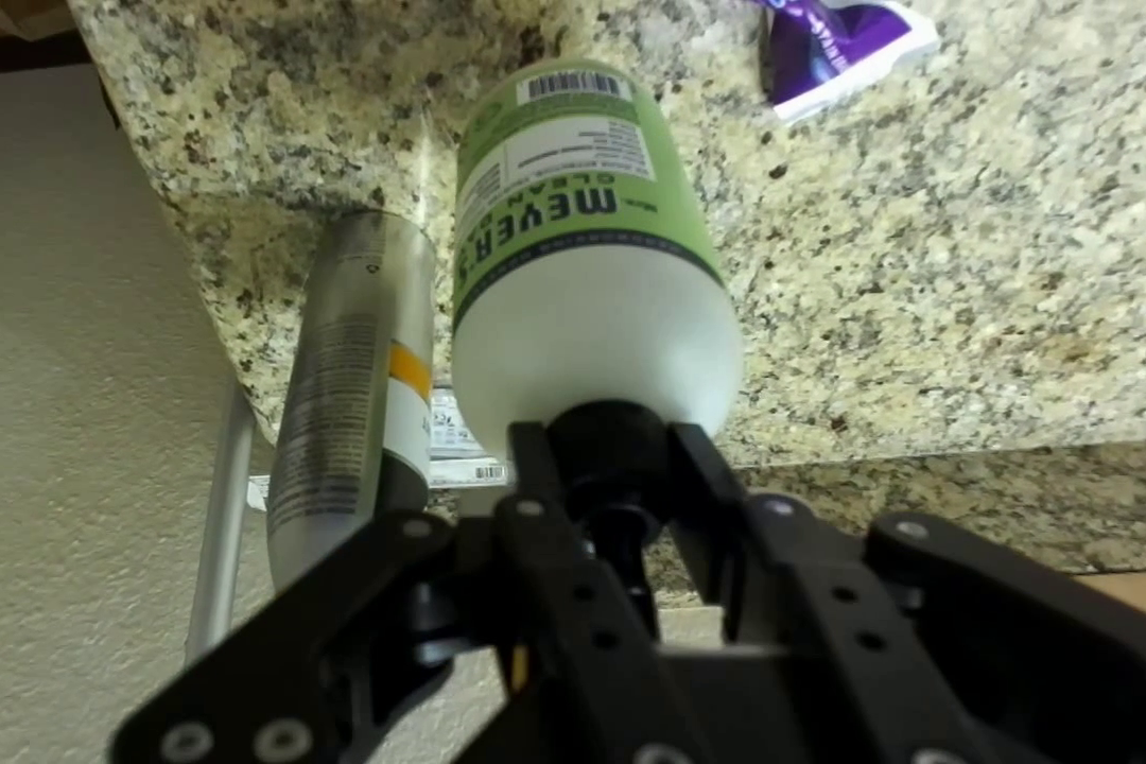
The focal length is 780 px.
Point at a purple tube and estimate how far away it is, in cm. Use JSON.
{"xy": [821, 53], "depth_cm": 25.6}
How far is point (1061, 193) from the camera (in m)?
0.314
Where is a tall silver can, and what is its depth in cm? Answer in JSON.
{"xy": [344, 394], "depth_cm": 26.1}
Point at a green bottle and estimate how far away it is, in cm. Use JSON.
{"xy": [591, 297], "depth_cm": 16.2}
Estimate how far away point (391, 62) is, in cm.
28.4
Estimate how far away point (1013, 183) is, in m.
0.310
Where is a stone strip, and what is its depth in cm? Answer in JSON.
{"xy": [1012, 499], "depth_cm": 41.5}
